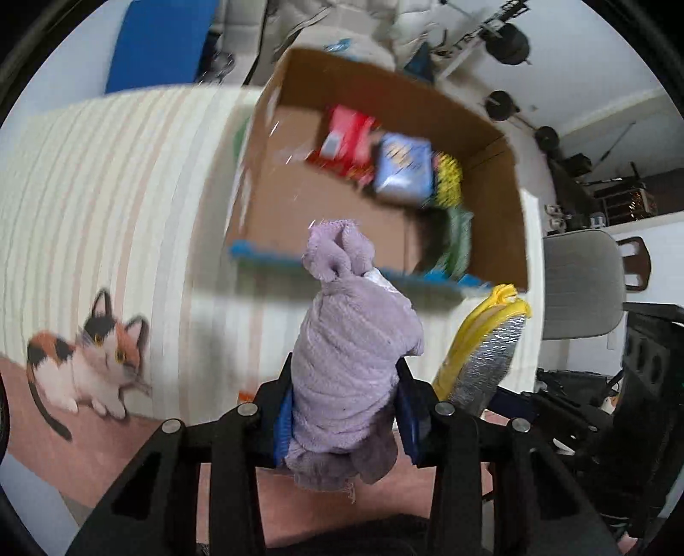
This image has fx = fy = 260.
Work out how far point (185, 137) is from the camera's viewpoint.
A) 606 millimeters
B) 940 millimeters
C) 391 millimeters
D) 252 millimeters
D) 252 millimeters
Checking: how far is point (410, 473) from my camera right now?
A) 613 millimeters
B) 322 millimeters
B) 322 millimeters
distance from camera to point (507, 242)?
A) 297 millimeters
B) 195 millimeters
A) 297 millimeters
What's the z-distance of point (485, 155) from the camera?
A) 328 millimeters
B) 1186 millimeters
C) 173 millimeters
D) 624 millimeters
A) 328 millimeters
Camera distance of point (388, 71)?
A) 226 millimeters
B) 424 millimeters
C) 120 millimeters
A) 226 millimeters
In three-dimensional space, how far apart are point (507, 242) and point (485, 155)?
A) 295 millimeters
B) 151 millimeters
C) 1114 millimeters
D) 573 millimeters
B) 151 millimeters
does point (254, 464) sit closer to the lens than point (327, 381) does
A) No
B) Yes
B) Yes
